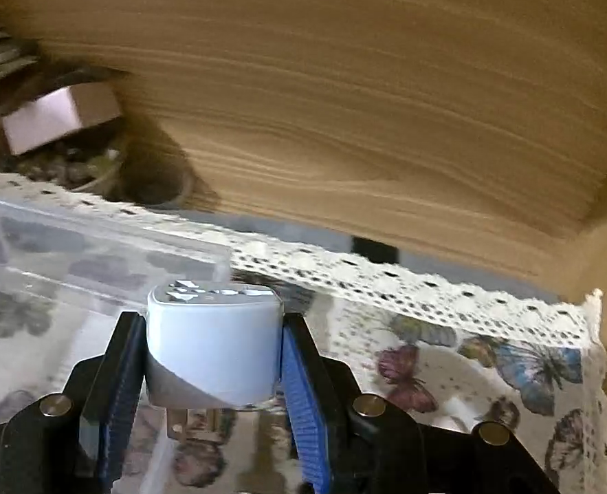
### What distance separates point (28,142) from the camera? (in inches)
about 10.6 inches

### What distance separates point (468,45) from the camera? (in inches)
about 10.2 inches

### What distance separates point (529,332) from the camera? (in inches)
about 11.9 inches

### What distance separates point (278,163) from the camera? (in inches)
about 13.8 inches

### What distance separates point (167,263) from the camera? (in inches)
about 11.5 inches

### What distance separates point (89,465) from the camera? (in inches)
about 2.3 inches

